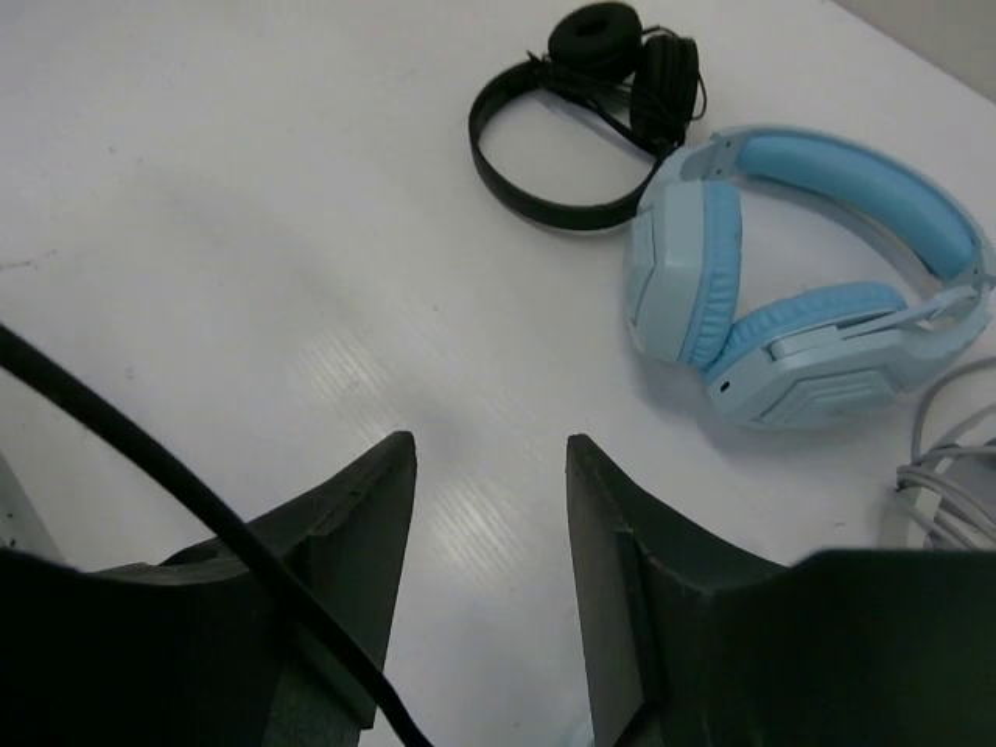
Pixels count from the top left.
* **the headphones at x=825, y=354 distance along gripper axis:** 0.111 m
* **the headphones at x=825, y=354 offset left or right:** right by 0.154 m
